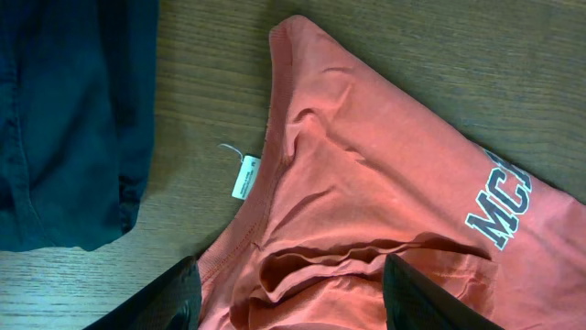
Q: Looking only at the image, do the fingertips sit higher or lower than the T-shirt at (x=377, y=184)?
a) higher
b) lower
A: b
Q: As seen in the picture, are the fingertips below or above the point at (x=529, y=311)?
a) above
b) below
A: a
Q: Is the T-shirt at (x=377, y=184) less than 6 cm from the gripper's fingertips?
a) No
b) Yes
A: a
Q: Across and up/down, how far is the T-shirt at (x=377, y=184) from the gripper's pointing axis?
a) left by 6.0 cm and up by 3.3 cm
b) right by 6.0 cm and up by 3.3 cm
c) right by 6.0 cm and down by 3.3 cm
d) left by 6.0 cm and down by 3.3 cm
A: c
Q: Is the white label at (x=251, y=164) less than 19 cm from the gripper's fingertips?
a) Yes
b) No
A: a
